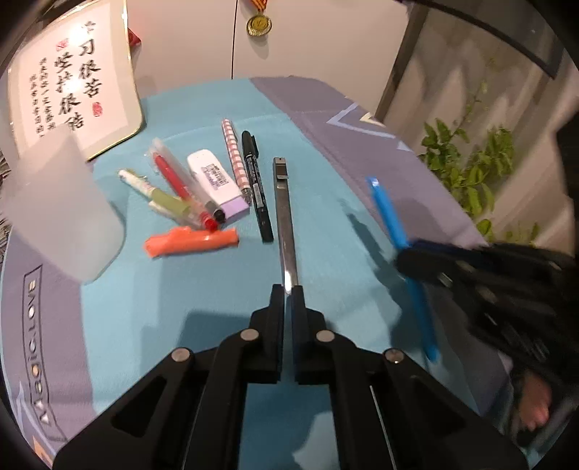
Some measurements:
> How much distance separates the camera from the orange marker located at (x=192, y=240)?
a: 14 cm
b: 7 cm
a
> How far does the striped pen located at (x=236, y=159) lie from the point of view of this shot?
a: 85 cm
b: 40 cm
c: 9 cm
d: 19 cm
d
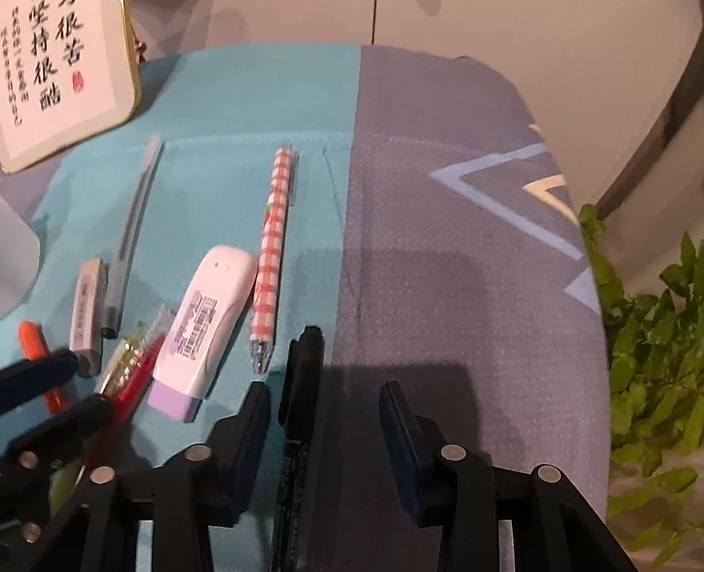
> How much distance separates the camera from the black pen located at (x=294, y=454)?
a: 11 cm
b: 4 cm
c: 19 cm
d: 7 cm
a
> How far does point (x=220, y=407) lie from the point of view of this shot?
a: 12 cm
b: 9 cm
a
